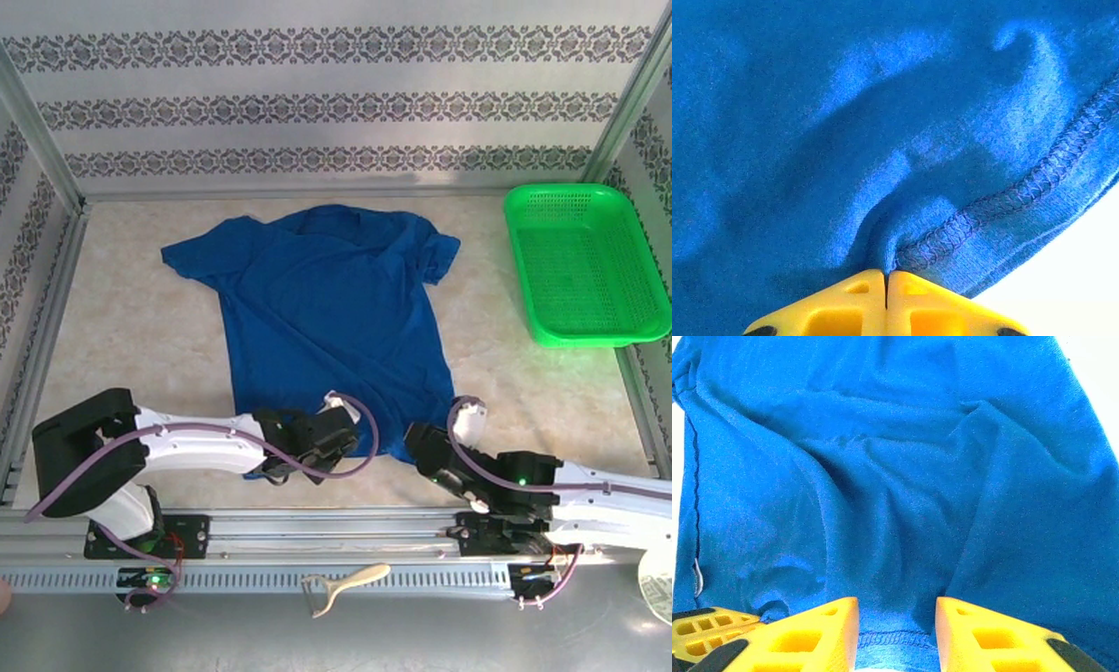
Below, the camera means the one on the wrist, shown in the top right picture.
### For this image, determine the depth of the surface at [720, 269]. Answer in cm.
About 9.9 cm

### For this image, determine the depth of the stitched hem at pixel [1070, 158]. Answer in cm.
About 9.8 cm

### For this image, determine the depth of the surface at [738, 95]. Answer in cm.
About 10.3 cm

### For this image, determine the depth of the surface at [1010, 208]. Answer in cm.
About 9.8 cm

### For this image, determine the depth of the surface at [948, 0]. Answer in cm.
About 10.1 cm

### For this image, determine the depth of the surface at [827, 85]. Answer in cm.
About 10.0 cm

